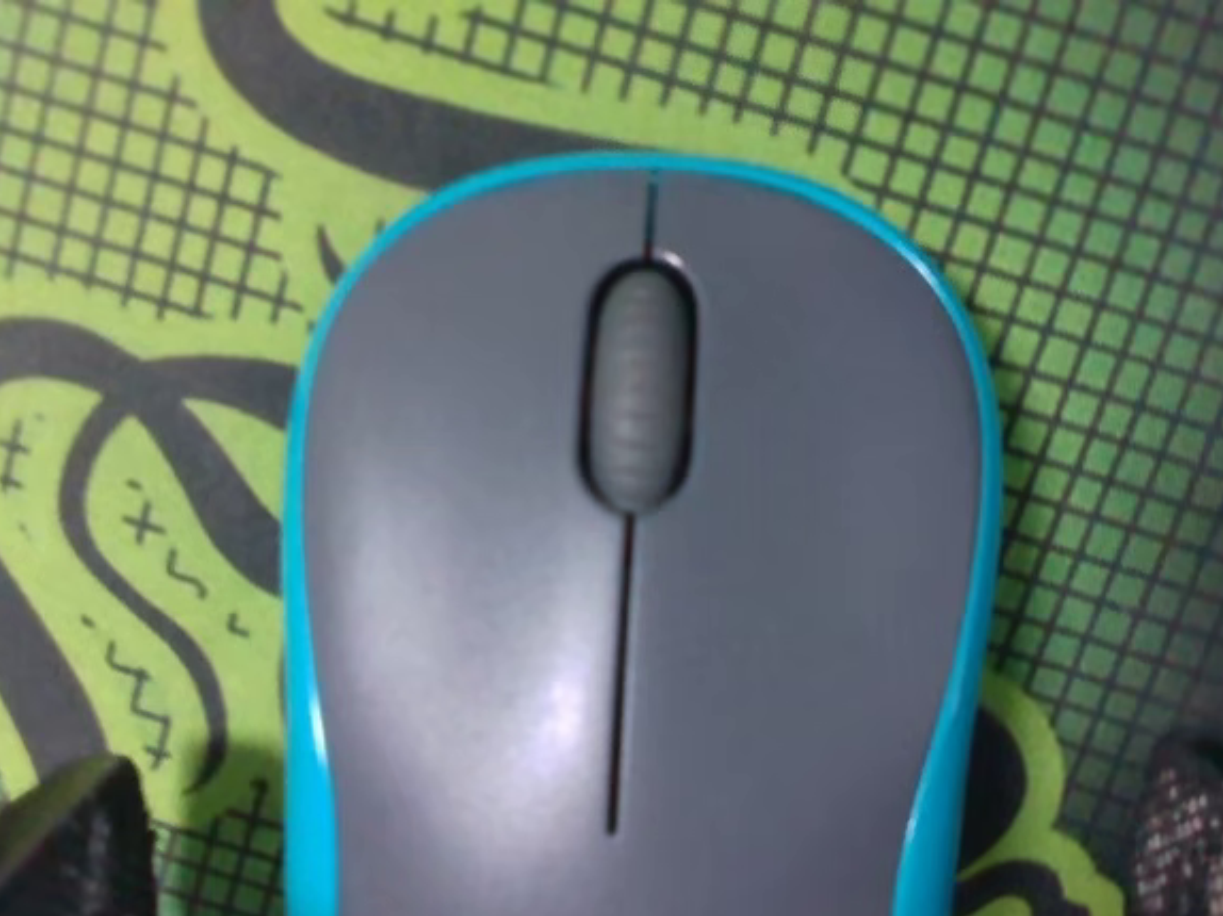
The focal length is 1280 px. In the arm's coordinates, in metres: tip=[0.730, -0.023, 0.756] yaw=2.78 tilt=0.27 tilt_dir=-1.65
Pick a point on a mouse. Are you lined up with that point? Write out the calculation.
Mouse: at (633, 616)
Spot straight below the gripper: (635, 848)
Error right in the image ≈ 0.001 m
Error up in the image ≈ 0.026 m
Image right, in the arm's axes = (cos(yaw), sin(yaw)) = (cos(2.78), sin(2.78)) = (-0.935, 0.354)
Image up, in the arm's axes = (-sin(yaw), cos(yaw)) = (-0.354, -0.935)
Move = error right · image right + error up · image up = 0.001 · (-0.935, 0.354) + 0.026 · (-0.354, -0.935) = (-0.010, -0.024) m
Target = tip + move = (0.730, -0.023) + (-0.010, -0.024) = (0.720, -0.047) m
Length of the move = √((-0.010)² + (-0.024)²) = 0.026 m
Lined up (within 0.02 m)? 0.026 ≥ 0.02, so no
